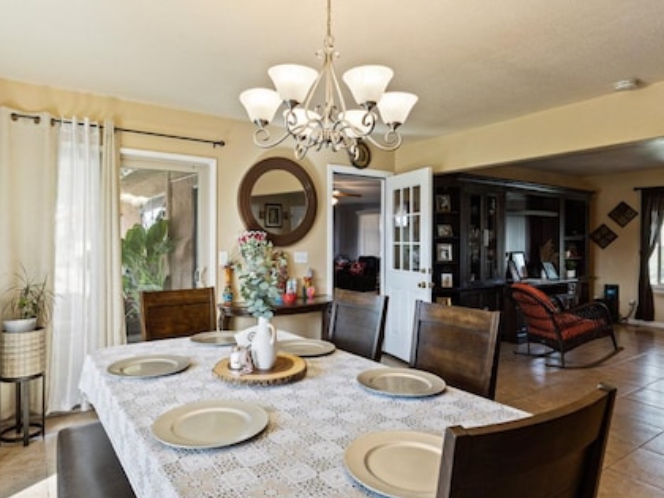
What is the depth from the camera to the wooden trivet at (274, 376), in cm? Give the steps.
Edges: (213, 375), (307, 366)
True size across the line of sight ≈ 36.4 cm
Size in the image = √((307 − 213)² + (375 − 366)²) = 94 px
Focal length ≈ 440 px
Depth = focal length × true size / size in the image = 440 × 36.4 / 94 = 170.4 cm
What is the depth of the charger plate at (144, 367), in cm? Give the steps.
Edges: (107, 370), (191, 363)
True size across the line of sight ≈ 35.0 cm
Size in the image = √((191 − 107)² + (370 − 363)²) = 84 px
Depth = focal length × true size / size in the image = 440 × 35.0 / 84 = 183.3 cm
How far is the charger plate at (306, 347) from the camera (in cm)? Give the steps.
Edges: (276, 346), (335, 349)
True size across the line of sight ≈ 28.9 cm
Size in the image = √((335 − 276)² + (349 − 346)²) = 59 px
Depth = focal length × true size / size in the image = 440 × 28.9 / 59 = 215.5 cm
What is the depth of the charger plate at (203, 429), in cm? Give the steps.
Edges: (151, 429), (270, 421)
True size across the line of sight ≈ 34.3 cm
Size in the image = √((270 − 151)² + (429 − 421)²) = 119 px
Depth = focal length × true size / size in the image = 440 × 34.3 / 119 = 126.8 cm
